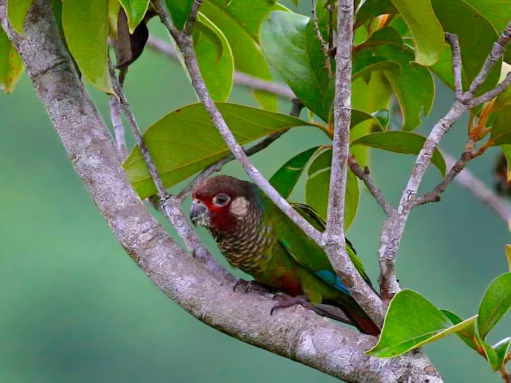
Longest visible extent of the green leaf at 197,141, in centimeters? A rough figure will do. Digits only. 11
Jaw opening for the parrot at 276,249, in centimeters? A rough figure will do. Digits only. 6
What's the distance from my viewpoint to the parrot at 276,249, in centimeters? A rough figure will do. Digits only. 78
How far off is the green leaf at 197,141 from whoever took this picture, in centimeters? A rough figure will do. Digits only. 66
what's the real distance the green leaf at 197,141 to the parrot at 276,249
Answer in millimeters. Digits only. 146
